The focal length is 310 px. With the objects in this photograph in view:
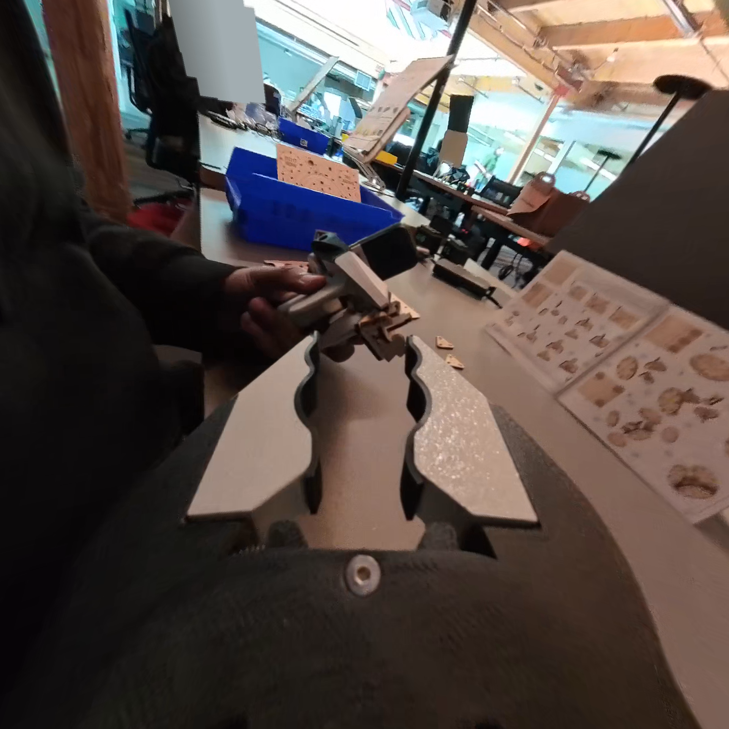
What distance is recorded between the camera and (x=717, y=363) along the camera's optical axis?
1.087ft

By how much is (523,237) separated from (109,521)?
2.328 metres

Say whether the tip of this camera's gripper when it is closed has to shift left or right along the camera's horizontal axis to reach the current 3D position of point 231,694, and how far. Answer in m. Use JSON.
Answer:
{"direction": "left", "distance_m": 0.017}

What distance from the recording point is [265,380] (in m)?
0.101

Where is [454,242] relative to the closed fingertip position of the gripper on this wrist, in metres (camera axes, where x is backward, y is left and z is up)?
(-0.658, -0.239, 0.310)

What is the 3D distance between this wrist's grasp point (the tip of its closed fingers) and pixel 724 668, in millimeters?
336

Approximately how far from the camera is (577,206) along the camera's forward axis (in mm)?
2087

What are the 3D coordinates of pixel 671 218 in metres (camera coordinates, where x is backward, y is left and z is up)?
(-0.414, -0.415, 0.197)

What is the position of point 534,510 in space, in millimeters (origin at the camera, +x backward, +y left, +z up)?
(-64, -36, -30)

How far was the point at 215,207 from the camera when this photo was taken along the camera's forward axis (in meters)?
0.583

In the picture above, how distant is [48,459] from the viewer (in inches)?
5.60

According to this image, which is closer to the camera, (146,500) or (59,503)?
(146,500)

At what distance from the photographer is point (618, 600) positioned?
5.1 cm

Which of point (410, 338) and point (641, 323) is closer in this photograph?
point (410, 338)

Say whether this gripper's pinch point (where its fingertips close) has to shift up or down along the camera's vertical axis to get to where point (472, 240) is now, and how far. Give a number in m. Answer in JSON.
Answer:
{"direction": "up", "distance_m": 0.322}

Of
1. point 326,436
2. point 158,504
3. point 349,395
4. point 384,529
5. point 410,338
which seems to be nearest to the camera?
point 158,504

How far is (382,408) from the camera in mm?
299

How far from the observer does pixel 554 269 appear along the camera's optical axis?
493 mm

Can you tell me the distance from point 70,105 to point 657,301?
2094mm

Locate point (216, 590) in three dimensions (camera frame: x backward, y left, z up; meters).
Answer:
(-0.048, 0.023, -0.035)

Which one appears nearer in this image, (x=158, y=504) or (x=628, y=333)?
(x=158, y=504)

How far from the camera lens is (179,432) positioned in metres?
0.217

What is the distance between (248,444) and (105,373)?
0.553 ft

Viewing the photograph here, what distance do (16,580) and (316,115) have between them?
241.81 inches

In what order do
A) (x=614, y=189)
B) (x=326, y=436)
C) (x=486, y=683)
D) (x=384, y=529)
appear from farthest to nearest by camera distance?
(x=614, y=189), (x=326, y=436), (x=384, y=529), (x=486, y=683)

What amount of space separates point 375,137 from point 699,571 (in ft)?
4.626

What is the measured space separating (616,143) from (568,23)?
1953 mm
